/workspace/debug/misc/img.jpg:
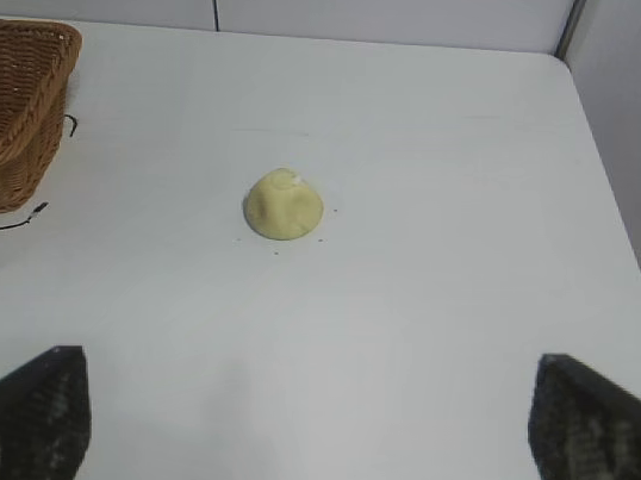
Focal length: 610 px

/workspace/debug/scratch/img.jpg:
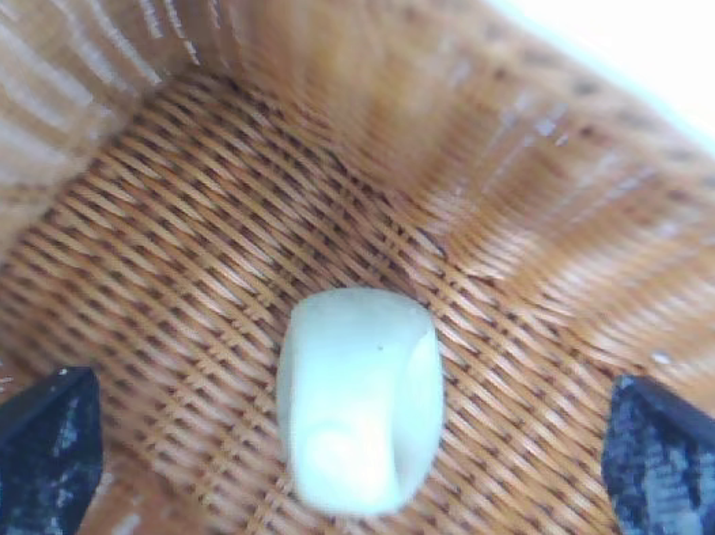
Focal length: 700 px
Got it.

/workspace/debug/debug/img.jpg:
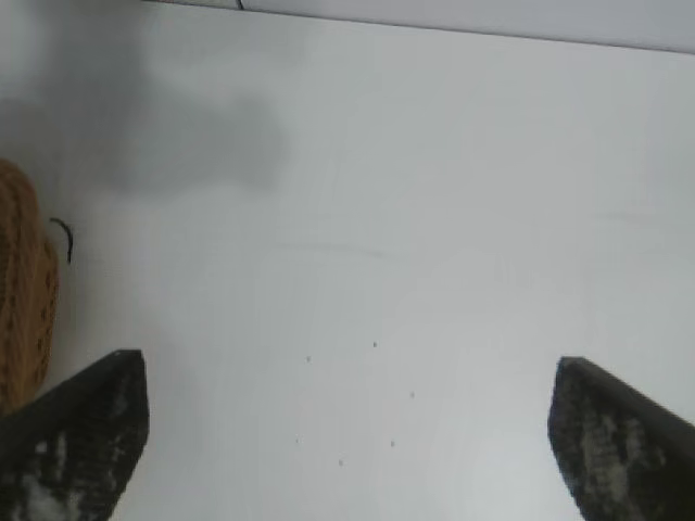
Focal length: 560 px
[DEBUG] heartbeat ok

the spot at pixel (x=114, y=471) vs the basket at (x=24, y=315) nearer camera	spot at pixel (x=114, y=471)
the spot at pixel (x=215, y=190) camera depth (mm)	401
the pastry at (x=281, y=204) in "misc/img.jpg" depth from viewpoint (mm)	460
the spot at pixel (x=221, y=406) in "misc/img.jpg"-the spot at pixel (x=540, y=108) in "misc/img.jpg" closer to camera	spot at pixel (x=221, y=406) in "misc/img.jpg"
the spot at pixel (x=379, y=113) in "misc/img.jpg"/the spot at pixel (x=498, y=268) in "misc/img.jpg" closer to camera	spot at pixel (x=498, y=268) in "misc/img.jpg"
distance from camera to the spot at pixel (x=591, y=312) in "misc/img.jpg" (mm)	437
